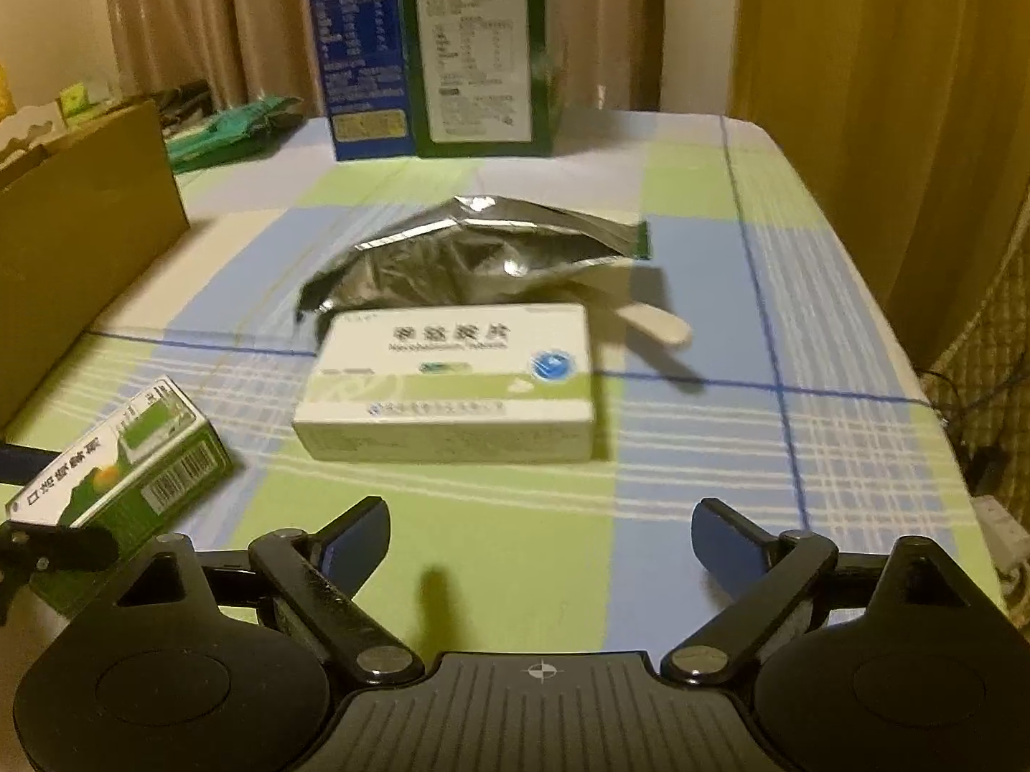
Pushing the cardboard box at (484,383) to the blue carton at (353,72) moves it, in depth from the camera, farther
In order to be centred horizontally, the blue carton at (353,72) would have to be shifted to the right.
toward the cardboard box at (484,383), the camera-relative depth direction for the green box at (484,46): closer
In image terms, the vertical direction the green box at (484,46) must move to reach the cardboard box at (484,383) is down.
